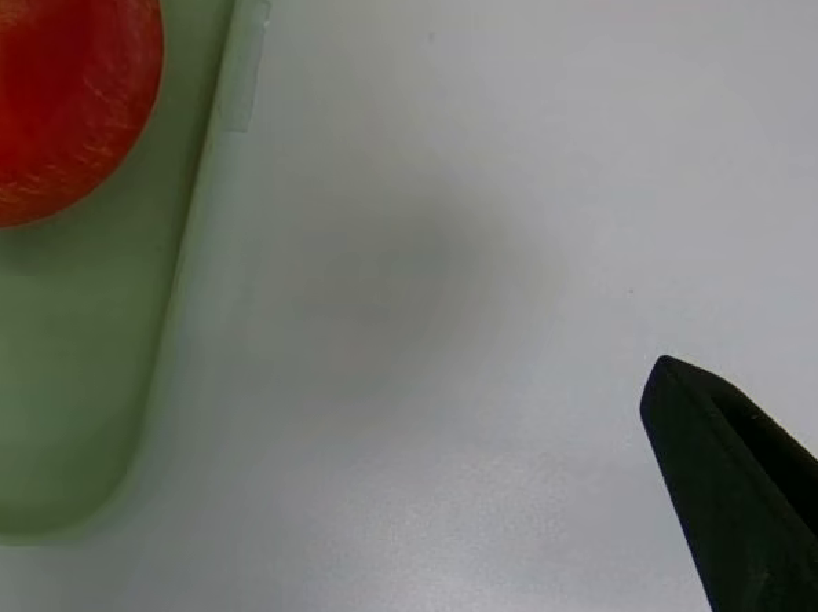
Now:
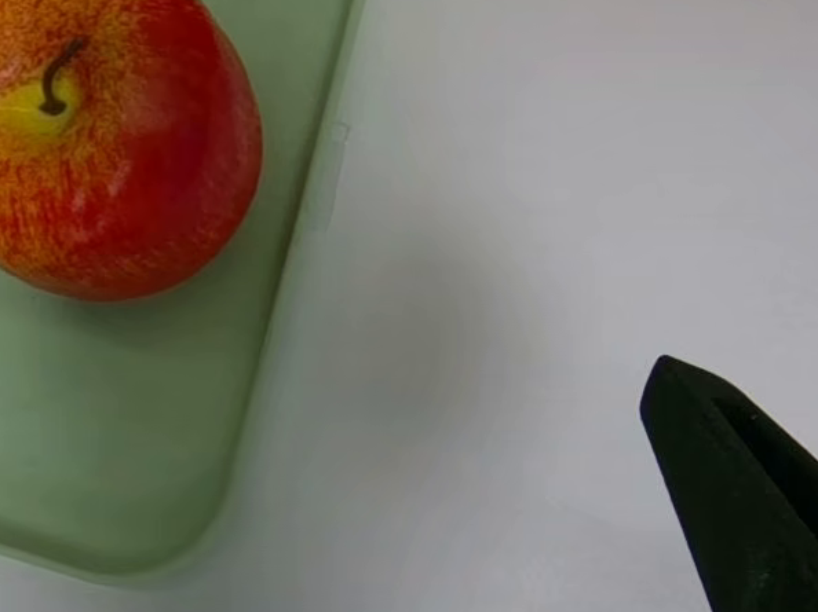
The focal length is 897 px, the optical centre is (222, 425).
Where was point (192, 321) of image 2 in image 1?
[92, 242]
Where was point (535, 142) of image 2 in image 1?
[484, 22]
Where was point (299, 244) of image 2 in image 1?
[213, 148]
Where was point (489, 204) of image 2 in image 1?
[431, 98]
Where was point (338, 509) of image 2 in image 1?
[264, 452]
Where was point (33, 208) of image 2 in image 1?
out of view
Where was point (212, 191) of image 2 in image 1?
[99, 100]
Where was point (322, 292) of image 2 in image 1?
[241, 205]
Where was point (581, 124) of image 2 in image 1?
[538, 0]
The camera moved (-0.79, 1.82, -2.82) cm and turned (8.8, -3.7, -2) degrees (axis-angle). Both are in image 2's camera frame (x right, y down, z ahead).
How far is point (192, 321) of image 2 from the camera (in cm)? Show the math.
Same point in image 1: (92, 242)
Lens distortion: small
Corrected for the turn = (92, 242) rotated by (-8.8, 3.7, 2) degrees = (157, 380)
Shift in y = 380 - 321 = 59 px
Pixels from centre = 380 - 425 = -45 px
Depth = (focal length * move down - pixels from centre * move ahead) / shift = (897 * 1.82 - (-45) * (-2.82)) / 59 = (1632.54 - 126.9) / 59 = 1505.64 / 59 = 25.5 cm
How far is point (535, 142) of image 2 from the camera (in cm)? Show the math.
Same point in image 1: (484, 22)
Lens distortion: small
Corrected for the turn = (484, 22) rotated by (-8.8, 3.7, 2) degrees = (543, 181)
Shift in y = 181 - 142 = 39 px
Pixels from centre = 181 - 425 = -244 px
Depth = (focal length * move down - pixels from centre * move ahead) / shift = (897 * 1.82 - (-244) * (-2.82)) / 39 = (1632.54 - 688.08) / 39 = 944.46 / 39 = 24.2 cm
